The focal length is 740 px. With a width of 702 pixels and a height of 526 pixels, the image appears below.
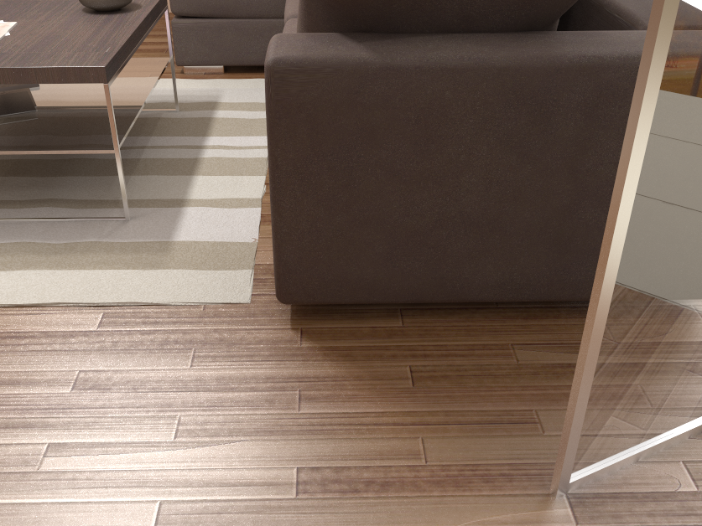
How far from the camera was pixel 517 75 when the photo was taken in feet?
5.74

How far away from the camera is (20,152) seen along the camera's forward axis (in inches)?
96.9

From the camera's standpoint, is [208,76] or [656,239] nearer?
[656,239]

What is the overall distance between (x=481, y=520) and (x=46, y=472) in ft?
3.09

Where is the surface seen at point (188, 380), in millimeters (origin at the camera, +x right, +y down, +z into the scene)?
(-415, 300, 1894)

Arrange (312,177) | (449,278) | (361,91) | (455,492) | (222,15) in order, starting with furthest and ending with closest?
(222,15), (449,278), (312,177), (361,91), (455,492)

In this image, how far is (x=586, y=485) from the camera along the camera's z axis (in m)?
1.62

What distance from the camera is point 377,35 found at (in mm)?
1885

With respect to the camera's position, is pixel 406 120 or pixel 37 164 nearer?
pixel 406 120

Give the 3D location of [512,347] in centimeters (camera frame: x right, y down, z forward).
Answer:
(44, 23, 203)

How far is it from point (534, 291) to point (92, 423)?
1.21 meters

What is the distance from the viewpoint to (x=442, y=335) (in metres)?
2.07

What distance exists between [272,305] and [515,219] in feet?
2.43

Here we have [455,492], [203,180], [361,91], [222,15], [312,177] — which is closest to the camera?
[455,492]

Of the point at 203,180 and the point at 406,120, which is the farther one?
the point at 203,180

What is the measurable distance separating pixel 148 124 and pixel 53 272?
1.27 metres

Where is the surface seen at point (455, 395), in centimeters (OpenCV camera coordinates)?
(26, 33, 186)

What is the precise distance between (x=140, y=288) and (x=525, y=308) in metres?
1.15

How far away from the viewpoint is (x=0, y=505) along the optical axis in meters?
1.55

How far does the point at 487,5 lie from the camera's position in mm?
1841

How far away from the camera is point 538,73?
68.8 inches

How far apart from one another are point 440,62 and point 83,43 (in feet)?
4.62

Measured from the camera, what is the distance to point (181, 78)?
399cm
